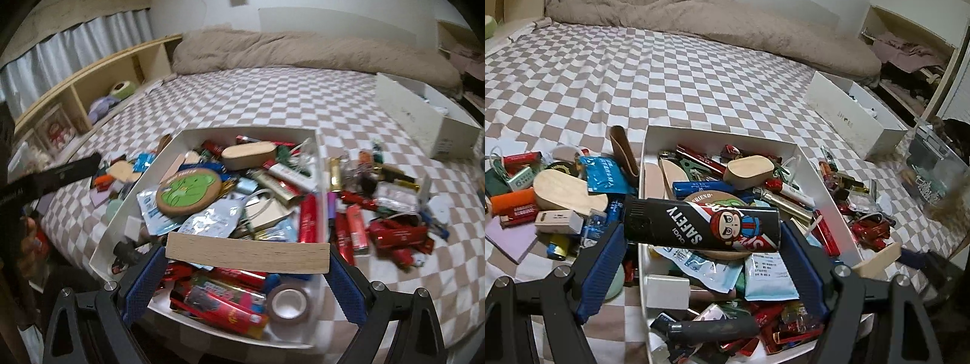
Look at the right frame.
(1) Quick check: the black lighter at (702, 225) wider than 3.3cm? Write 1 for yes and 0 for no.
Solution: 0
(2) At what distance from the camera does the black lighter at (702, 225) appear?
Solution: 4.0in
